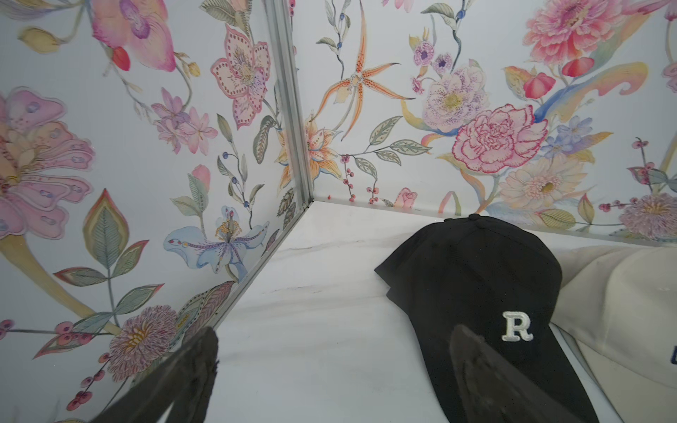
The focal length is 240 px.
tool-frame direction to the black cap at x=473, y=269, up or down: Down.
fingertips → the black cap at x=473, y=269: 0.234 meters.
